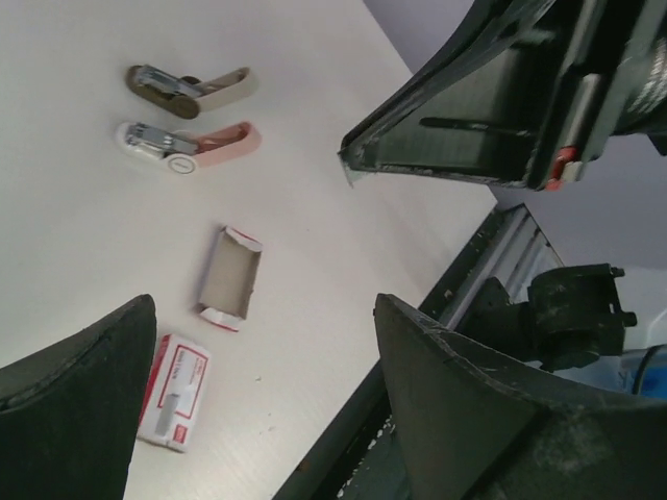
Question: Do I correct left or right to get aligned with the box located at (180, 370)?
Answer: Left for the box located at (180, 370).

Question: Camera-to-box located at (180, 370) range?
Answer: Looks like 295 millimeters.

